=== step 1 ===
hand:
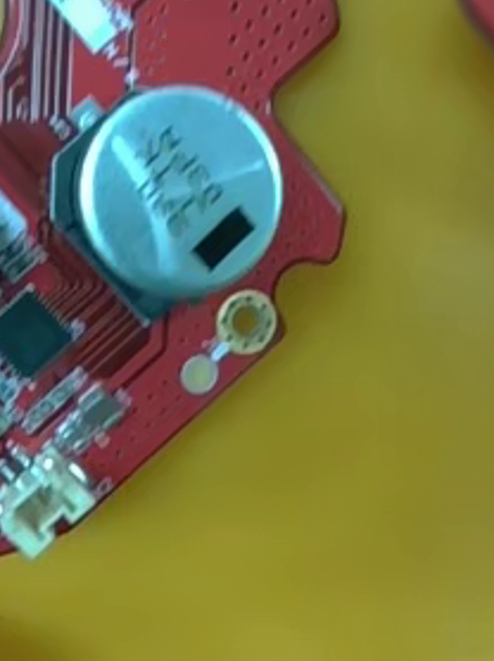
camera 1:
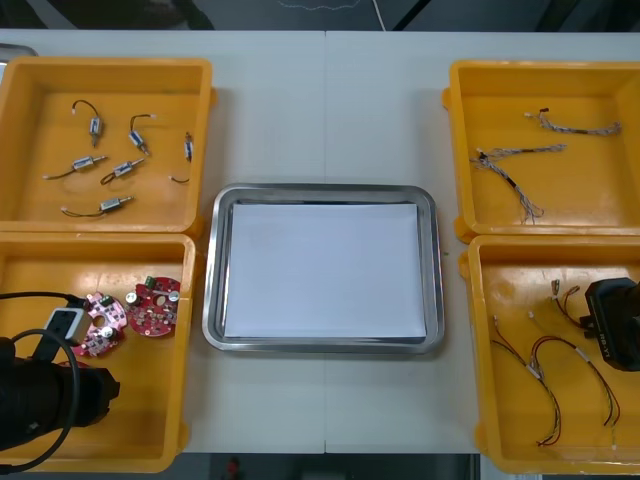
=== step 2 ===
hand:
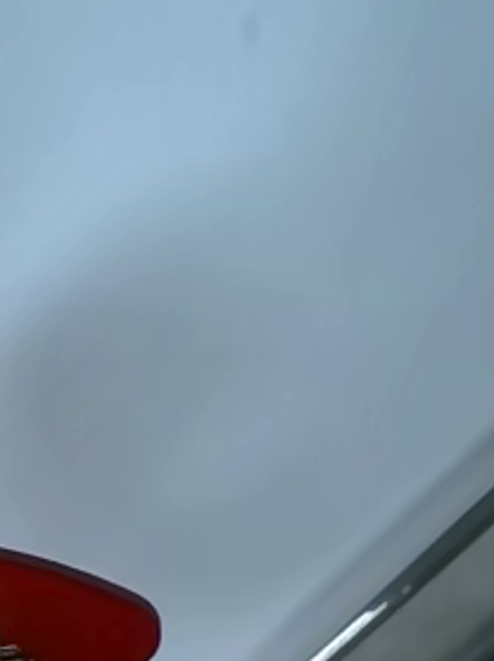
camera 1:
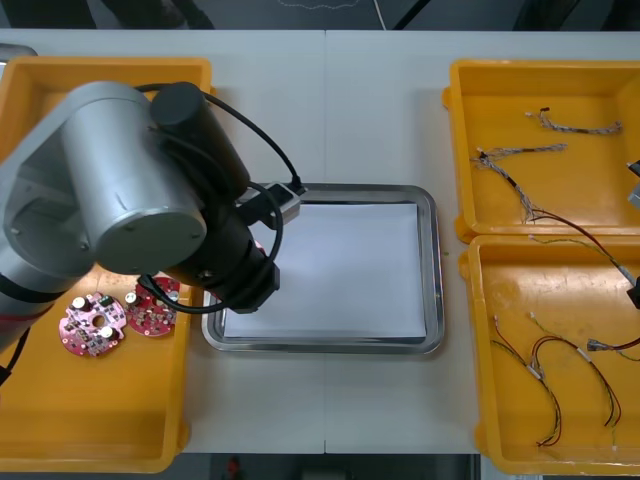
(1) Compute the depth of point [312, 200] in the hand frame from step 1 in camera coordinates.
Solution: Its depth is about 3.7 inches.
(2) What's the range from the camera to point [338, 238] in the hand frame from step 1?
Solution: Roughly 3.7 inches from the viewpoint.
